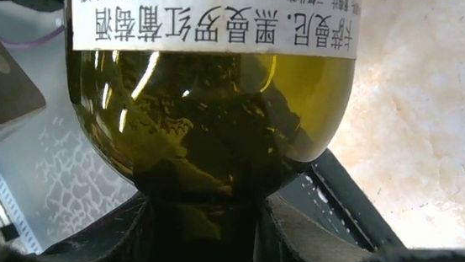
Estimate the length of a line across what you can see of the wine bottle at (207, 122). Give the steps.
Actual size ≈ 7.9 cm
Edge pixels: (80, 122), (339, 122)
Apparent size = 339 − 80 = 259 px
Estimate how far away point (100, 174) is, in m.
0.478
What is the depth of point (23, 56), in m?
0.534
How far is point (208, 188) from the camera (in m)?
0.102
